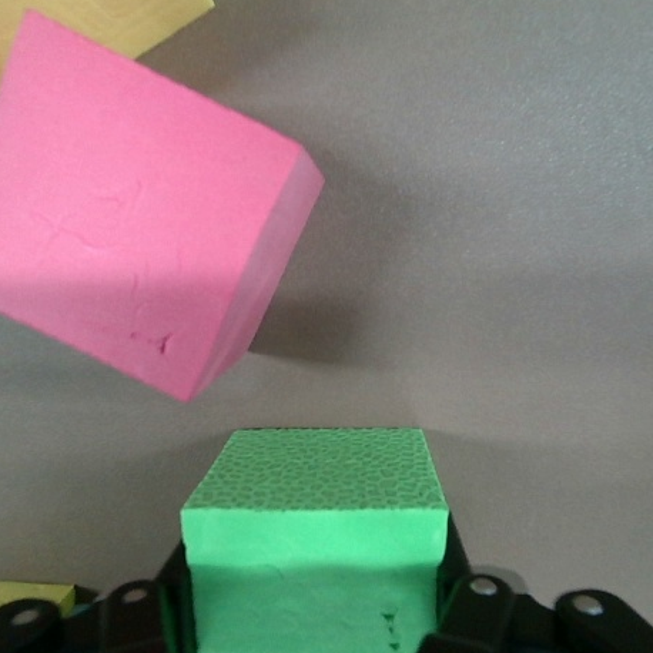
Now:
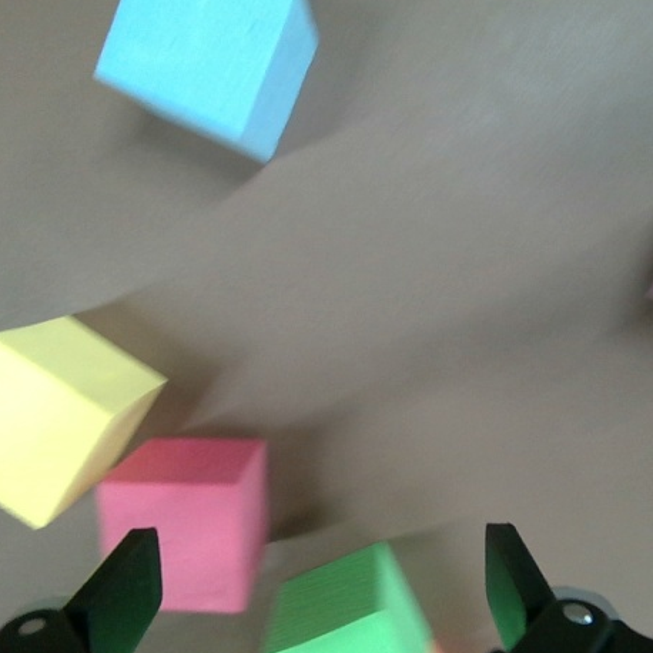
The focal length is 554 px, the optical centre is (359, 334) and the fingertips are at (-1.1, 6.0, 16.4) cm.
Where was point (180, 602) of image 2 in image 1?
[91, 338]
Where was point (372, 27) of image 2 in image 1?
out of view
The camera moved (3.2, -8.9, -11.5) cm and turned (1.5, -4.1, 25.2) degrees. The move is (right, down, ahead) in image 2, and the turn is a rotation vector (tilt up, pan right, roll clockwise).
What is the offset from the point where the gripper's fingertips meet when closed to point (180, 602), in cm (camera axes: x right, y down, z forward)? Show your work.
Same point in image 1: (91, 338)
Lens distortion: small
Corrected for the turn = (91, 338) rotated by (-1.5, 4.1, -25.2) degrees = (166, 454)
Shift in y = 454 - 602 = -148 px
Pixels from centre = 454 - 334 = 120 px
Depth = (focal length · move down - pixels from centre · move ahead) / shift = (554 · (-8.9) - 120 · (-11.5)) / (-148) = (-4930.6 - (-1380)) / (-148) = -3550.6 / (-148) = 24.0 cm
Right of the camera ≈ -7.9 cm
Down from the camera ≈ 11.7 cm
From the fingertips = (right, down, depth) - fingertips = (-7.9, 11.7, 24.0) - (-1.1, 6.0, 16.4) = (-6.8, 5.7, 7.6) cm
If I closed now, would that point be between the fingertips? no
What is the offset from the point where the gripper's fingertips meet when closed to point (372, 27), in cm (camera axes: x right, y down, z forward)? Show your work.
Same point in image 1: out of view, so can't triangulate
Estimated depth ≈ 25.7 cm
Right of the camera ≈ 0.6 cm
Down from the camera ≈ -14.4 cm
From the fingertips = (right, down, depth) - fingertips = (0.6, -14.4, 25.7) - (-1.1, 6.0, 16.4) = (1.7, -20.4, 9.3) cm
If I closed now, would that point be between the fingertips? no
